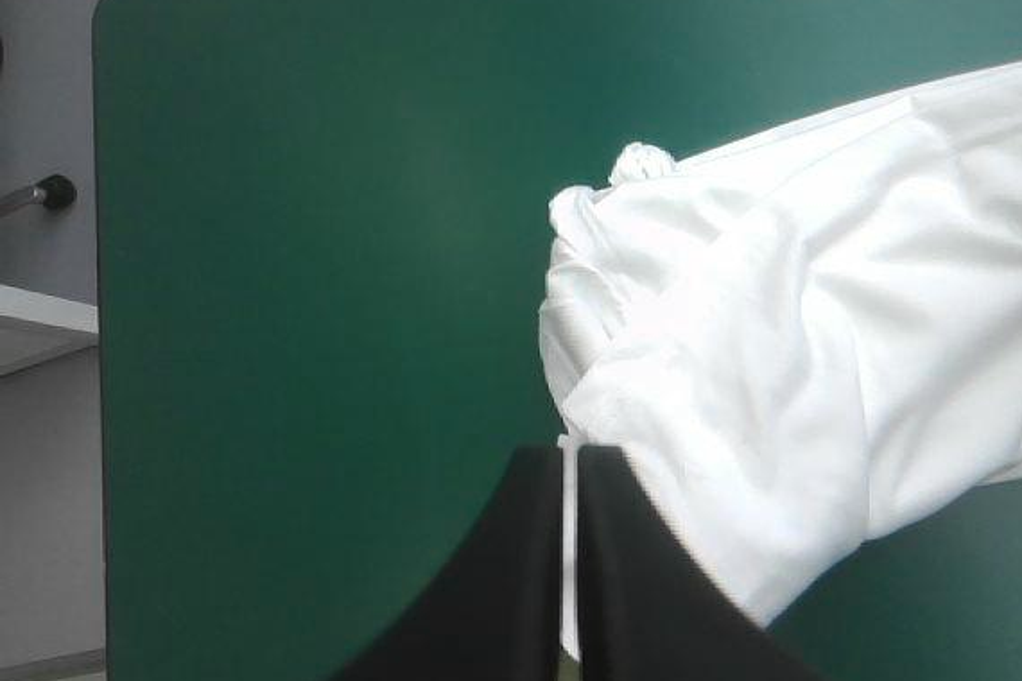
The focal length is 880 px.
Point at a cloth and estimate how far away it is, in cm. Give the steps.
Location: (847, 318)
Edges: (823, 113), (916, 519)
Size in pixels = sqrt((916 - 823)^2 + (519 - 113)^2) = 417 px
Real size: about 17.5 cm
Depth = focal length * real size / size in pixels = 880 * 17.5 / 417 = 36.9 cm
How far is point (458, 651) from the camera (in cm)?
7.1
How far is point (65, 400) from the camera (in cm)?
155.3
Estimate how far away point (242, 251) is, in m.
0.50
